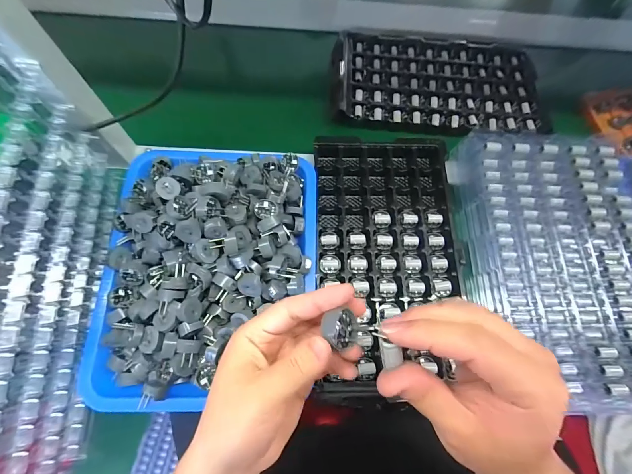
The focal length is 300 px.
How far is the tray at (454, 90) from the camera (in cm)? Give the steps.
Endpoints: (332, 79), (538, 94)
Physical size ≈ 36.5 cm
Size in the image = sqrt((538 - 332)^2 + (94 - 79)^2) = 207 px
Depth = focal length * physical size / size in the image = 300 * 36.5 / 207 = 52.9 cm
